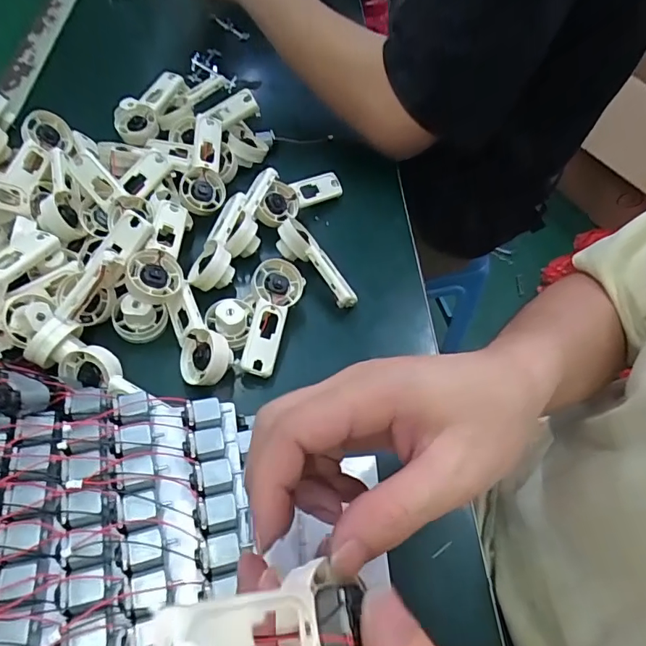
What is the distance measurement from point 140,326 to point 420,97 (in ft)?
0.984

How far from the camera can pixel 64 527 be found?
0.239 m

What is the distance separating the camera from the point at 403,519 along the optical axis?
174mm

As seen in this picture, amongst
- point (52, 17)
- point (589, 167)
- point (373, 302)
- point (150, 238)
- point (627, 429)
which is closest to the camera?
point (627, 429)

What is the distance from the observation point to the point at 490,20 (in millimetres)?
392

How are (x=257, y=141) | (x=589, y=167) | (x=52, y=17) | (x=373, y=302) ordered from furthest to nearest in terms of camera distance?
(x=589, y=167) > (x=52, y=17) > (x=257, y=141) > (x=373, y=302)

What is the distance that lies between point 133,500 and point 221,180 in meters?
0.288

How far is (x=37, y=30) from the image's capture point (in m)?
0.588

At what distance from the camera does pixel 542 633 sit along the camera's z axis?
1.016ft

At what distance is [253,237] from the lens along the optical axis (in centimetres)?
40.3

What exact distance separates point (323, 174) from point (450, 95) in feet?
0.436

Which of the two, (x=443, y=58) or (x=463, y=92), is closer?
(x=443, y=58)

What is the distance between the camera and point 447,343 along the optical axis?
3.340 feet

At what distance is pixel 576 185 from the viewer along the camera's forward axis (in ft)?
4.360

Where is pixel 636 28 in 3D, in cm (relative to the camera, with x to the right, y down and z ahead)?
(34.1, -32.0, 51.3)

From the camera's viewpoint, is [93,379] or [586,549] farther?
[93,379]

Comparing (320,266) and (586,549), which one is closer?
(586,549)

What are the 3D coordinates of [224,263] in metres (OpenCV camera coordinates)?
(-0.079, -0.048, 0.381)

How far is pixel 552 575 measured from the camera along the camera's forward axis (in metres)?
0.301

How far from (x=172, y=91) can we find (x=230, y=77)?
0.260ft

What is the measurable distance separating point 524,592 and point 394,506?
0.222 metres

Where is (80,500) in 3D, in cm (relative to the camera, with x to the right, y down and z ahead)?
(-12.7, 9.2, 24.6)

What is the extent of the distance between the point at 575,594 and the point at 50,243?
42.8 cm
